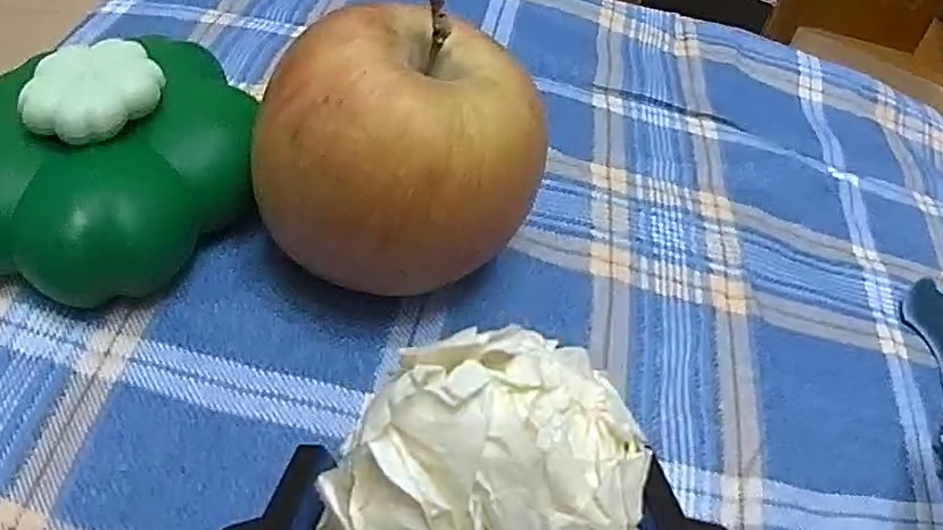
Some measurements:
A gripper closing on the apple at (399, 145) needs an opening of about 6 centimeters.
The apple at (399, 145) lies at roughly 13 centimeters from the camera.
